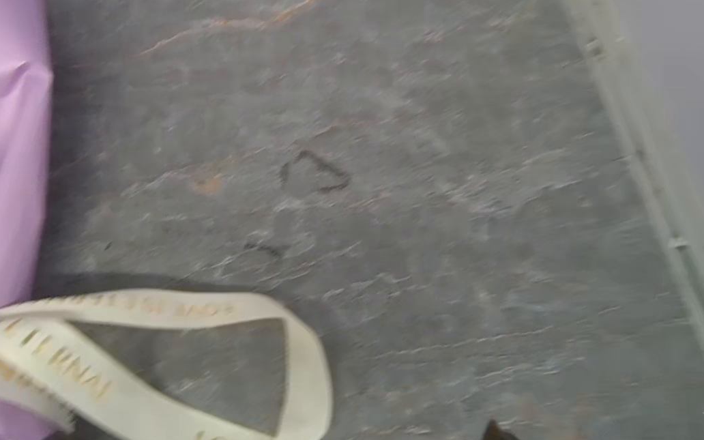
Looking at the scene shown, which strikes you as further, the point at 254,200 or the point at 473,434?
the point at 254,200

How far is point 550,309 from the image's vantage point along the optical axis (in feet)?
1.03

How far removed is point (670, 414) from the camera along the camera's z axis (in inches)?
11.80

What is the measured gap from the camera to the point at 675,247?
1.141 ft

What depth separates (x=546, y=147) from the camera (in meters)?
0.37

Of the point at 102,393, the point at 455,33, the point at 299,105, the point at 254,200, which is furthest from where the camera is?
the point at 455,33

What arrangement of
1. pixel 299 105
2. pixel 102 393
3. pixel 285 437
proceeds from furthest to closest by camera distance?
pixel 299 105 > pixel 285 437 > pixel 102 393

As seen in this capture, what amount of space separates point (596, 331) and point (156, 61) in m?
0.35

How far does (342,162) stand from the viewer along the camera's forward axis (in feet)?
1.09

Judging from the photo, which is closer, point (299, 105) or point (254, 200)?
point (254, 200)

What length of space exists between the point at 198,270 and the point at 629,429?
0.856 ft

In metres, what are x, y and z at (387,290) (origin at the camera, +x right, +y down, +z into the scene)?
(0.019, 0.041, 0.299)

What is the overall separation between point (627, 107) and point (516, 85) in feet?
0.29

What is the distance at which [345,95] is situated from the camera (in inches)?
14.14

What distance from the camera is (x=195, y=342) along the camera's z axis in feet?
0.86

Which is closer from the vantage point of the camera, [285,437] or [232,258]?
[285,437]

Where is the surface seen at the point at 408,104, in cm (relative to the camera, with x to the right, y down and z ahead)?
(4.1, -8.5, 36.6)

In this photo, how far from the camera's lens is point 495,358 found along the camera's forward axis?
0.964ft

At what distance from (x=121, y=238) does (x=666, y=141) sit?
439mm

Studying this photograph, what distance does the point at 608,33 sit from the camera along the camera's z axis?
47.1 cm

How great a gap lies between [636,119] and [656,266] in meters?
0.12

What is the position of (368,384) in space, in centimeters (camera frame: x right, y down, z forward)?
(0.7, 8.8, 27.4)

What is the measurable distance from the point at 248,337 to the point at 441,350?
115 mm
